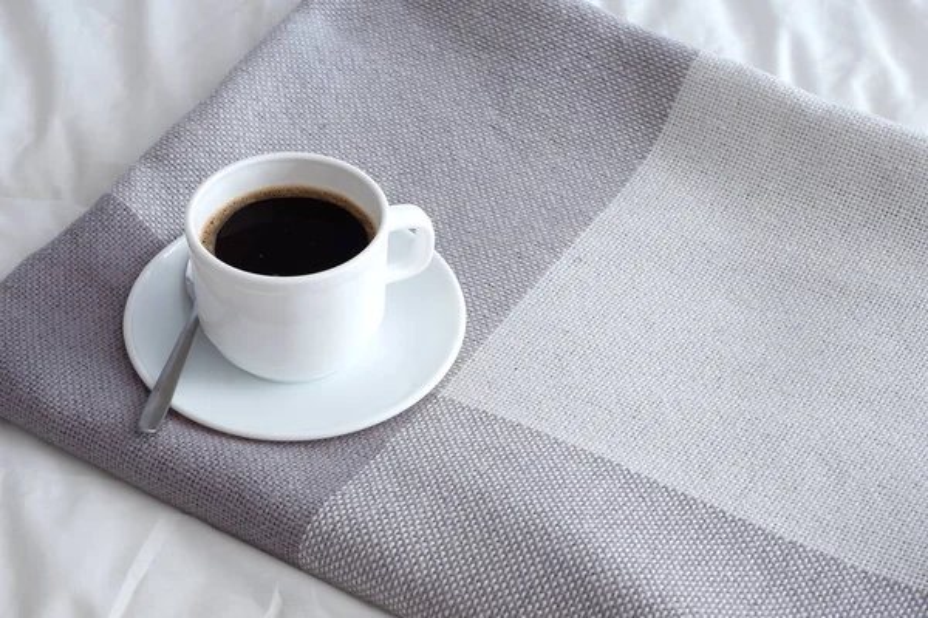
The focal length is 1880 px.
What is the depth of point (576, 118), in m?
0.936
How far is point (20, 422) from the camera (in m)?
0.791
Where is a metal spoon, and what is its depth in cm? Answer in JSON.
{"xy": [170, 368], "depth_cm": 78.3}
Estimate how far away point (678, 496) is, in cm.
77.2
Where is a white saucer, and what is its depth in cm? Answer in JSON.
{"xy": [305, 404], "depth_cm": 78.6}
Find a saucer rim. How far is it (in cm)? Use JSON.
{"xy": [293, 436], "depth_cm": 77.2}
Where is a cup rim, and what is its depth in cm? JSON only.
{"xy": [296, 278], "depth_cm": 74.3}
